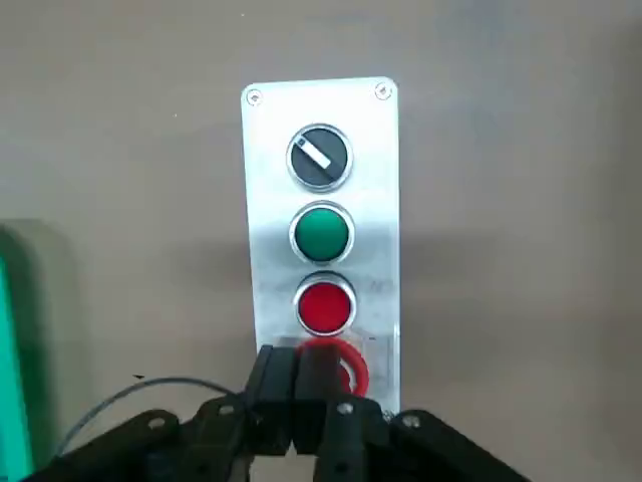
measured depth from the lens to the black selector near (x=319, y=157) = 0.163 m
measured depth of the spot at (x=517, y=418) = 0.260 m
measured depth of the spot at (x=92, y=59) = 0.241 m
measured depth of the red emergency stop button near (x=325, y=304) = 0.175 m
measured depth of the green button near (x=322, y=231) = 0.173 m
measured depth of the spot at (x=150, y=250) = 0.257 m
